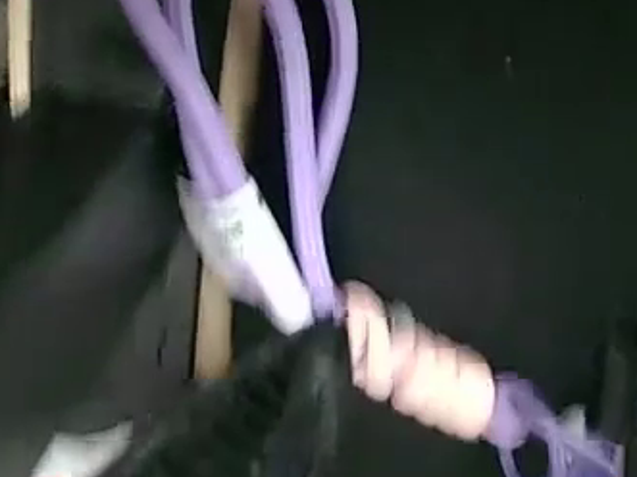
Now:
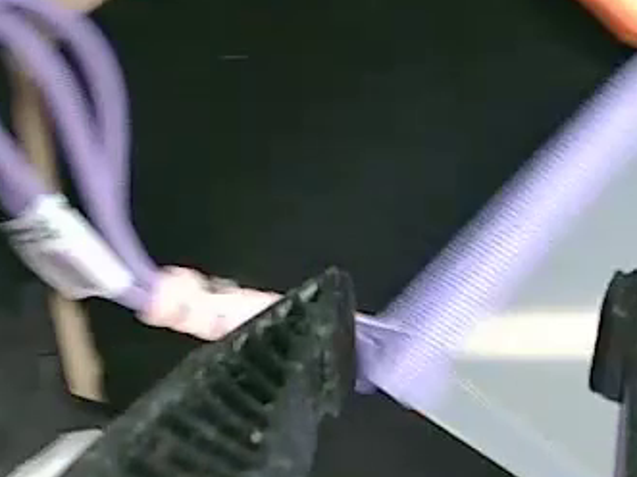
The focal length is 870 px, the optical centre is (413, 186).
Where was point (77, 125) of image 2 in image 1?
[298, 91]
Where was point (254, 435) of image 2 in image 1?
on the gripper
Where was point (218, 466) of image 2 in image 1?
on the gripper
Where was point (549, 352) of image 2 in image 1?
out of view
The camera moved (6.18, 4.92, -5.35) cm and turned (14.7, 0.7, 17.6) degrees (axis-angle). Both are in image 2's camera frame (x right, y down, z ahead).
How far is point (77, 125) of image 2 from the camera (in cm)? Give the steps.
In image 1: (298, 91)
Lens distortion: small
Corrected for the turn = (298, 91) rotated by (-14.7, -0.7, -17.6) degrees = (297, 354)
Disparity in y = 354 - 125 = 229 px
Pixels from centre = 354 - 186 = 168 px
Depth = (focal length * move down - pixels from centre * move ahead) / disparity = (870 * 4.92 - 168 * (-5.35)) / 229 = (4280.4 - (-898.8)) / 229 = 5179.2 / 229 = 22.6 cm
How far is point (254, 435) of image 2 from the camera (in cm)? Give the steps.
In image 1: it moves with the camera, so can't triangulate
Depth ≈ 10.2 cm
